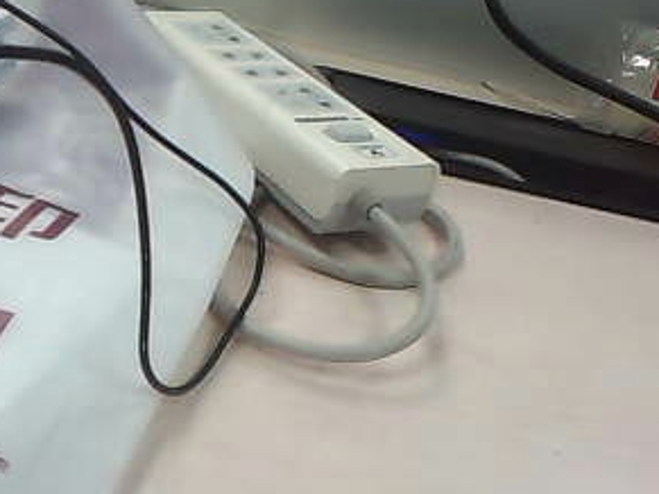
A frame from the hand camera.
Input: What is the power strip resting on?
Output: a pale tabletop
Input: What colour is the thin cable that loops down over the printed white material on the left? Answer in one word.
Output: Black
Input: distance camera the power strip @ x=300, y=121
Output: About 45.2 cm
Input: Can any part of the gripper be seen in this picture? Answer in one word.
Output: No
